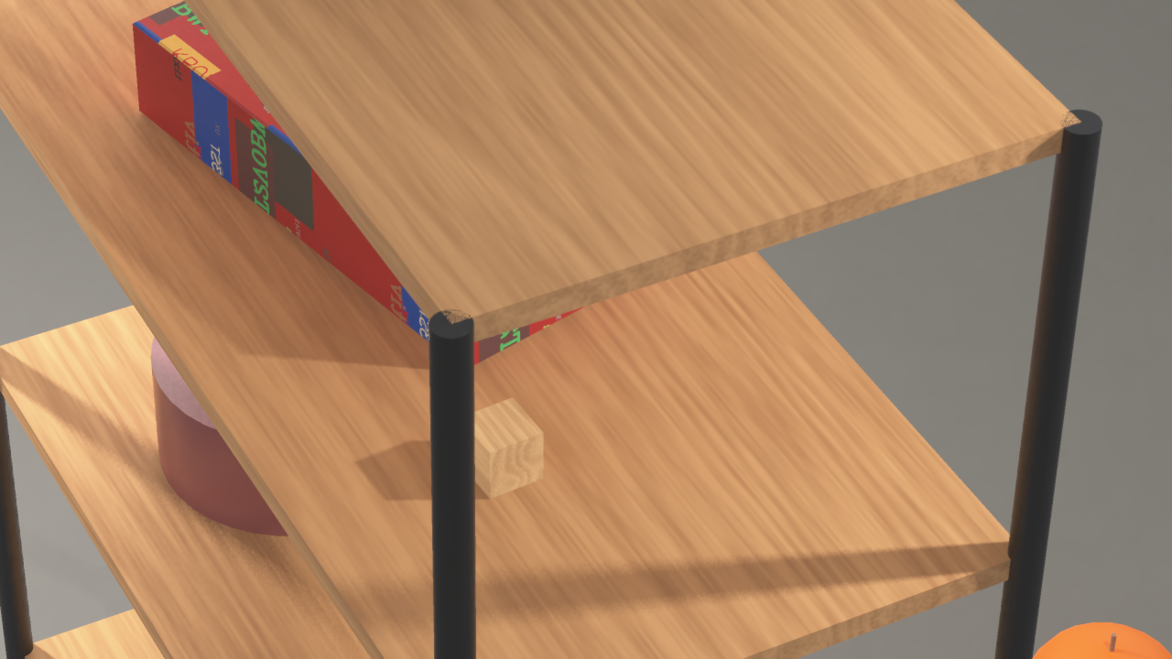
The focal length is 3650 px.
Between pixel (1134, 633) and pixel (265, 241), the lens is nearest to pixel (265, 241).
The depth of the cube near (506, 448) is 1.14 m.
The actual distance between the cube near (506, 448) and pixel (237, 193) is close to 0.18 m.
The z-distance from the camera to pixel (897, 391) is 1.98 m.
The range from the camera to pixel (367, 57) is 1.05 m.
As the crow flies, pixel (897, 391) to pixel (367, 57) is 0.97 m.
